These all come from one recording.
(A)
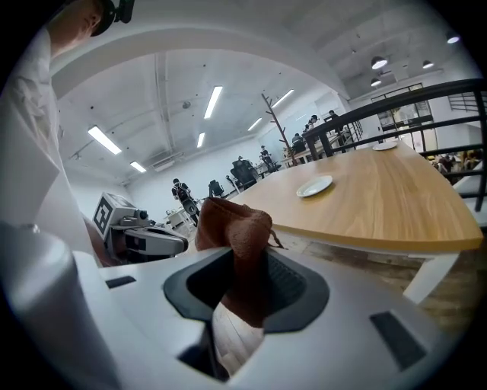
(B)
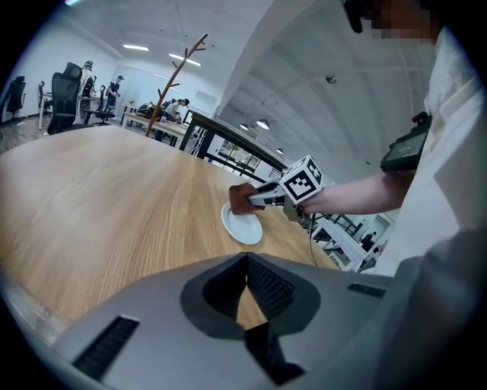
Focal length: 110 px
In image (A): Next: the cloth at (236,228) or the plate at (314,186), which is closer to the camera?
The nearer one is the cloth.
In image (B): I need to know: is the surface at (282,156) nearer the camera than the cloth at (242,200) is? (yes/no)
no
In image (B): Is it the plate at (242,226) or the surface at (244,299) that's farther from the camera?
Looks like the plate at (242,226).
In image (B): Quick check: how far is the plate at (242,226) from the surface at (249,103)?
The distance is about 5.4m.
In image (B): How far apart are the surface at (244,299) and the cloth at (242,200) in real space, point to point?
They're about 0.2m apart.
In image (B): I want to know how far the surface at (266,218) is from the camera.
Roughly 0.4m from the viewpoint.
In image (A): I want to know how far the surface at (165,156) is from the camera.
About 4.7m.
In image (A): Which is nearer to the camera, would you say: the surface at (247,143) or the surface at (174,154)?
The surface at (174,154).
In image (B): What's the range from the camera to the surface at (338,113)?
It's 2.5m away.
